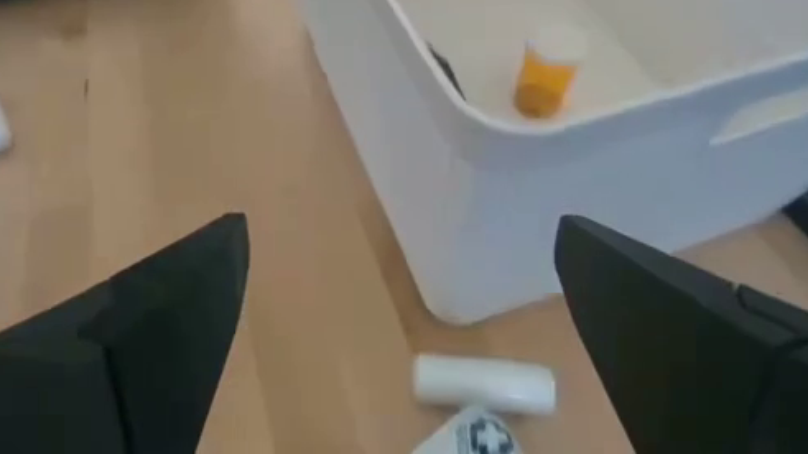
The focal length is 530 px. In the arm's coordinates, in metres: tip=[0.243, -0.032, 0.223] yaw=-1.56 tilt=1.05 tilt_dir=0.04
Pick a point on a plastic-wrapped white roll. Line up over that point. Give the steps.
Plastic-wrapped white roll: pixel (506, 385)
Going straight down, the gripper lands: below the picture
Offset right in the picture ≈ 0.063 m
Offset up in the picture ≈ 0.034 m
Picture right, in the arm's axes = (cos(yaw), sin(yaw)) = (cos(-1.56), sin(-1.56)) = (0.011, -1.000)
Picture up, in the arm's axes = (-sin(yaw), cos(yaw)) = (1.000, 0.011)
Move = offset right × picture right + offset up × picture up = 0.063 × (0.011, -1.000) + 0.034 × (1.000, 0.011) = (0.035, -0.063) m
New position = tip + move = (0.243, -0.032) + (0.035, -0.063) = (0.278, -0.095) m
Length of the move = √(0.035² + (-0.063)²) = 0.072 m
Lined up before the move (within 0.02 m)? 0.072 ≥ 0.02, so no
